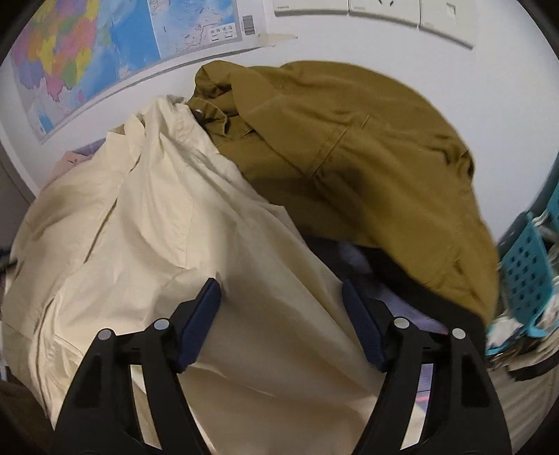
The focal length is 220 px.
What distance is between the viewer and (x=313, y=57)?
199 mm

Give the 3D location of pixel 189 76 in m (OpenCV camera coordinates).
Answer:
(-0.170, -0.284, 0.305)

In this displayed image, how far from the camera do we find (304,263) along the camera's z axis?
11.6 cm

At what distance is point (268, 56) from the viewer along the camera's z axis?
0.206m

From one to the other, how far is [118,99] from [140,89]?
8.4cm

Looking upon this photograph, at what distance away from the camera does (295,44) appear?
190mm

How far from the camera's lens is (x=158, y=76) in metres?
0.299

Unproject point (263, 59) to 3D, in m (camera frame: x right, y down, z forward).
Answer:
(-0.020, -0.211, 0.210)

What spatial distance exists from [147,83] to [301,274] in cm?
47.7

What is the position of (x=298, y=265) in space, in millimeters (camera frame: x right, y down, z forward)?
(10, 20, 116)

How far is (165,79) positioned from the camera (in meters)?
0.306

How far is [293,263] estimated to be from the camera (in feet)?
0.381

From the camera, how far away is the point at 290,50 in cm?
19.6

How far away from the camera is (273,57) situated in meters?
0.206

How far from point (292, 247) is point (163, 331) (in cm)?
7.8
